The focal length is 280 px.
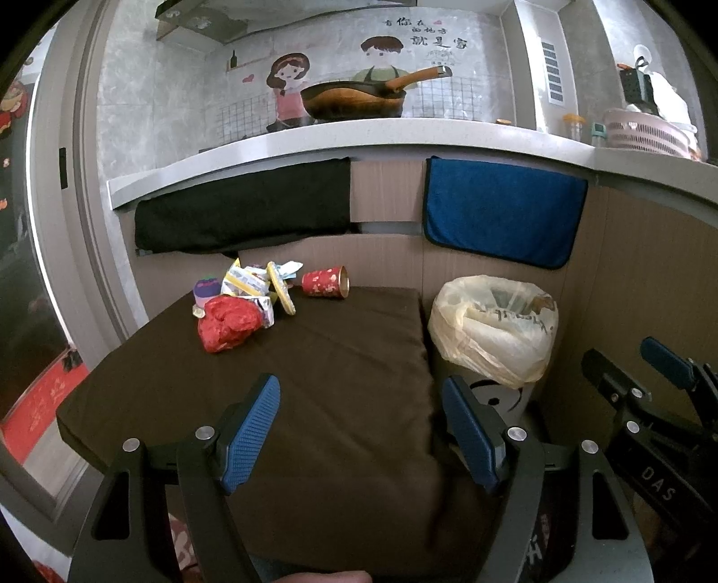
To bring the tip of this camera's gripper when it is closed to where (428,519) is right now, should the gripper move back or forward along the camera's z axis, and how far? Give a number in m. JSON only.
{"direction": "forward", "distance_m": 0.048}

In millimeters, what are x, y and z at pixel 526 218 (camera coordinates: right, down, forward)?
(345, -175, 481)

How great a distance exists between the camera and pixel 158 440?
0.239 m

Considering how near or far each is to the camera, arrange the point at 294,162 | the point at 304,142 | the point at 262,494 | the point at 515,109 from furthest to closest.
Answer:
the point at 515,109 → the point at 294,162 → the point at 304,142 → the point at 262,494

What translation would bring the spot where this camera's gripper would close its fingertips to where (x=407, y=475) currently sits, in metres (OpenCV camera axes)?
(0.045, 0.127, 0.091)

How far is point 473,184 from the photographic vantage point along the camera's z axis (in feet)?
1.551

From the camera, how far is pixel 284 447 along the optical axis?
0.833 feet

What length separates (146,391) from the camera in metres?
0.310

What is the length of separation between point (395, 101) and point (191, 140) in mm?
913

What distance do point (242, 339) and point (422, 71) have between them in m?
0.670

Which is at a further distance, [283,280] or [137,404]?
[283,280]

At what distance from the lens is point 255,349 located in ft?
1.361

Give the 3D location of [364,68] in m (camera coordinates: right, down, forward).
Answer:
(0.018, -0.919, 0.798)

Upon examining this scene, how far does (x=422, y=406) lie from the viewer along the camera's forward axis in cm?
30.2

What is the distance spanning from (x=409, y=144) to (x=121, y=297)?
95.6cm

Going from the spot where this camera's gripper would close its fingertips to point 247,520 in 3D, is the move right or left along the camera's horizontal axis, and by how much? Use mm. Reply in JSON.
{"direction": "left", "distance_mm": 100}

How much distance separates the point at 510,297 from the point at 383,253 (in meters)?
0.284

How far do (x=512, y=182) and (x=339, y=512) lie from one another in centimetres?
59.2

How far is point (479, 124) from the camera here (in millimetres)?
399

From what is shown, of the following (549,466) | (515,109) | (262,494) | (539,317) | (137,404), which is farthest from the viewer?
(515,109)

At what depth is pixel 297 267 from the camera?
0.583 m

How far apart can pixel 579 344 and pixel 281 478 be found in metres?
0.691

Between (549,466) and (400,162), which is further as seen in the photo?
(400,162)

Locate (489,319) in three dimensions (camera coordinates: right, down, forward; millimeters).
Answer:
(195, 25, 384)

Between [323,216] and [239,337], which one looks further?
[323,216]

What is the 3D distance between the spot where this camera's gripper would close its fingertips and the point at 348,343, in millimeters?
296

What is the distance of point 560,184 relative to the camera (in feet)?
1.411
